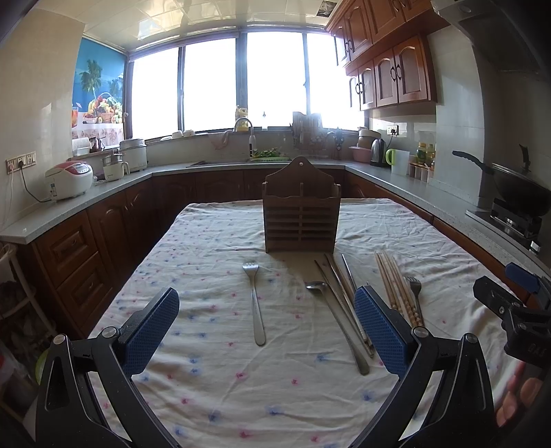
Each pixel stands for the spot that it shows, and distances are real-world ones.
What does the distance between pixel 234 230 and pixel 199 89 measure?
201.1 centimetres

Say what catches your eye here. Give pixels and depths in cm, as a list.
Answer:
- fork [254, 300]: 29.6 cm

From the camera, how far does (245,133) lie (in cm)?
178.4

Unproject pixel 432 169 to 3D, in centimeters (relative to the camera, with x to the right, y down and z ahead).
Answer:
(90.2, -30.9, 85.7)

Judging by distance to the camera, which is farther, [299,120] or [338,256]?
[299,120]

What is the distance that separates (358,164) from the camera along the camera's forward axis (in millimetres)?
1480

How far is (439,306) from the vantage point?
0.235 m

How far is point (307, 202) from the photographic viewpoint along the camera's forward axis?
1.246 feet

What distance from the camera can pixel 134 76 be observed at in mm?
1644

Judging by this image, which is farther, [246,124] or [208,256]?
[246,124]

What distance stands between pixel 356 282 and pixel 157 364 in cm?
31.6

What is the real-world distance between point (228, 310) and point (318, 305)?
0.127 metres

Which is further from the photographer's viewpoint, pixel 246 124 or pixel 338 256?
pixel 246 124

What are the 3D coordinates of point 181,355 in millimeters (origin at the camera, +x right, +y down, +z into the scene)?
(-98, 150, 202)

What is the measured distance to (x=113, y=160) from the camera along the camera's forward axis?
46.79 inches

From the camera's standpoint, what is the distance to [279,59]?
1.681 metres

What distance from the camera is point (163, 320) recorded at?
0.281 ft

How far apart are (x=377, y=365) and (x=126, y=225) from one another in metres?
1.365
